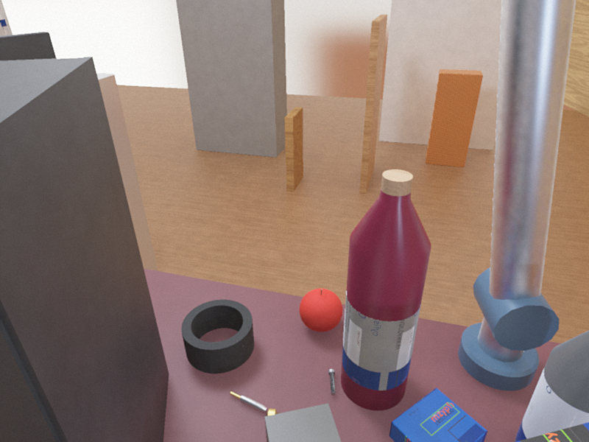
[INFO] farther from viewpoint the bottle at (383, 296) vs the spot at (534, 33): the bottle at (383, 296)
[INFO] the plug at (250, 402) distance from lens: 54.6 centimeters
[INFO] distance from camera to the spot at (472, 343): 59.2 centimeters
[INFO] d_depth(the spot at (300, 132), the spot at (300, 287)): 77.4 centimeters
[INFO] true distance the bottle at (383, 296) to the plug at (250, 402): 23.9 centimeters
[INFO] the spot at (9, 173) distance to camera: 21.1 centimeters
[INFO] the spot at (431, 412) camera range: 50.7 centimeters
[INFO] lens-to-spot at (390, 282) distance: 43.7 centimeters
